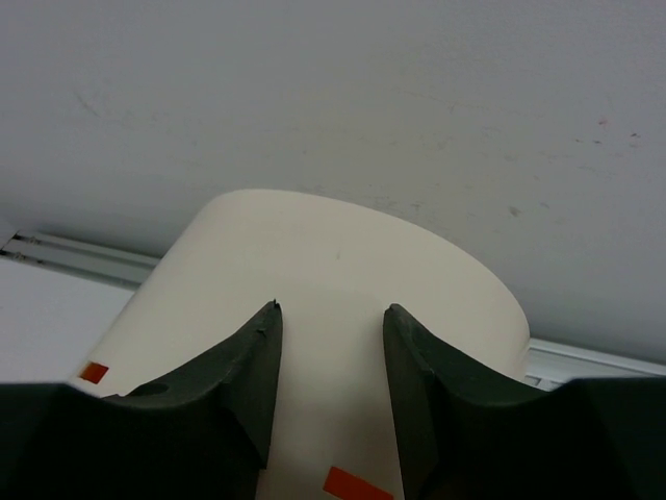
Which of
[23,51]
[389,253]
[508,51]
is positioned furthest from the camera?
[23,51]

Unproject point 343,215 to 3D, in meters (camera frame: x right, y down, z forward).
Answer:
(0.001, -0.017, 0.177)

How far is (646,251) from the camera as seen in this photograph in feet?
0.981

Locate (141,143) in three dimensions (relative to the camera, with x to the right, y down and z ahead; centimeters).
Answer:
(-19.3, -10.8, 39.3)

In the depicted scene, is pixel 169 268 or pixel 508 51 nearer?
pixel 169 268

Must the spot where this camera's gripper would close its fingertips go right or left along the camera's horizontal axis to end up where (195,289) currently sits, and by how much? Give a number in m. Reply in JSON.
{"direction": "left", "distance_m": 0.055}

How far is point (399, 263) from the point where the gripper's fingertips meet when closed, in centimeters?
3.6

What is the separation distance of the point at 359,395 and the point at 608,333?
1.127 ft

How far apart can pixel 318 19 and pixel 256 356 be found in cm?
22.3

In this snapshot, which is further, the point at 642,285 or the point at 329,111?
the point at 642,285

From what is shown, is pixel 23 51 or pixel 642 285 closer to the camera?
pixel 642 285

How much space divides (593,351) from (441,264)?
1.017 feet

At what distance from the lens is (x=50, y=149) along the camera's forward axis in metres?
0.451

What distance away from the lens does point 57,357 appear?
1.489ft

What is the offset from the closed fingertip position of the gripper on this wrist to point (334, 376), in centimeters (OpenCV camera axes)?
(0.1, 2.0, -0.9)

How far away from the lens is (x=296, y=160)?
345 millimetres

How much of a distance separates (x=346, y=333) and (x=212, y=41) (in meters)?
0.240

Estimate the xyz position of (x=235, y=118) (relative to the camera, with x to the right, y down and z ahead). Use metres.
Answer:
(-0.085, -0.111, 0.331)

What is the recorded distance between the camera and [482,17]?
0.711 ft

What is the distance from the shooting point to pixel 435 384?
0.252 ft

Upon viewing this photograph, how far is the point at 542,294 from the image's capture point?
37.1cm

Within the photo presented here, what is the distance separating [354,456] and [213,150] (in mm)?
310

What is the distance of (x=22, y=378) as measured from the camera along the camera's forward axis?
0.444 m

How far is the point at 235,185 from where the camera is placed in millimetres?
394

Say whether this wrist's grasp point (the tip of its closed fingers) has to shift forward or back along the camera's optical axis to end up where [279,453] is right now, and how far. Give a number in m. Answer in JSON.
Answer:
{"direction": "back", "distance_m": 0.025}

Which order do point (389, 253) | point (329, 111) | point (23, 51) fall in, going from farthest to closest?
point (23, 51) → point (329, 111) → point (389, 253)

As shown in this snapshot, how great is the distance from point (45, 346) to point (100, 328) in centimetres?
6.5
